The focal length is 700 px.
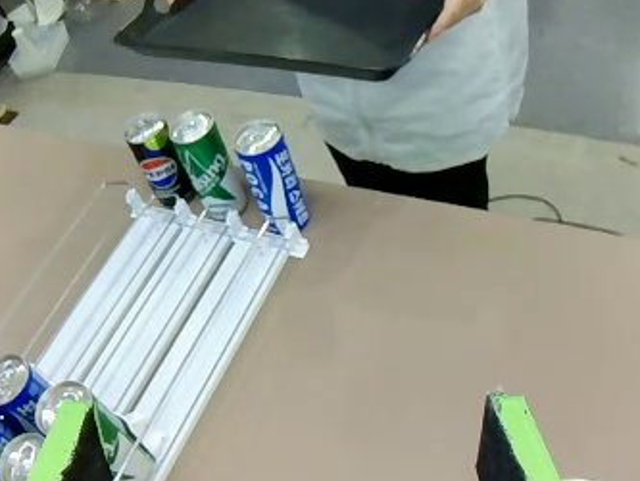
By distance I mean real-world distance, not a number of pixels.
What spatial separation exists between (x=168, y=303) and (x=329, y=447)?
0.249m

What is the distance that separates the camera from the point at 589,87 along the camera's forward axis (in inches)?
81.08

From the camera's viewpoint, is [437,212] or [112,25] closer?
[437,212]

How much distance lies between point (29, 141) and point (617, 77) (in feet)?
5.854

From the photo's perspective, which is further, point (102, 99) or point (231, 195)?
point (102, 99)

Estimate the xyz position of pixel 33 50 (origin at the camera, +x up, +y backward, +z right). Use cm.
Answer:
(79.0, -272.6, -121.6)

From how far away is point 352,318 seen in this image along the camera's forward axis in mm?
689

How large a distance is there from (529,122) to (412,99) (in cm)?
125.4

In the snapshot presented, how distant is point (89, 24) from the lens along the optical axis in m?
2.994

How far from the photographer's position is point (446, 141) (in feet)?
3.159

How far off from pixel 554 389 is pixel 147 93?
222.2cm

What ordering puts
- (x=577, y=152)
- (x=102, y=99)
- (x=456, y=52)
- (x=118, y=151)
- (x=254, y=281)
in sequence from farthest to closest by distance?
1. (x=102, y=99)
2. (x=577, y=152)
3. (x=118, y=151)
4. (x=456, y=52)
5. (x=254, y=281)

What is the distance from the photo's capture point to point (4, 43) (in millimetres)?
2888

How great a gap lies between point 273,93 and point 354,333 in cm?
178.3

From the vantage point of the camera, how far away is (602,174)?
72.31 inches

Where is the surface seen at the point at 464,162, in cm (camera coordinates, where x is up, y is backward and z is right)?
(11.3, -100.9, 21.2)

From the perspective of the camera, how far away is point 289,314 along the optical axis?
2.328ft

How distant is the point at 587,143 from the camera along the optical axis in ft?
6.297

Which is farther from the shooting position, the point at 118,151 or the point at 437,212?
the point at 118,151

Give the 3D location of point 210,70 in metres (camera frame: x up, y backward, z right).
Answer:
(0.630, -2.531, -0.408)

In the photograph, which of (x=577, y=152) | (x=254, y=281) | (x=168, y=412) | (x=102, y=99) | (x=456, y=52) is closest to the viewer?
(x=168, y=412)

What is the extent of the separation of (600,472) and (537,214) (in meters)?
1.345

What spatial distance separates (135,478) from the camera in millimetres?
610
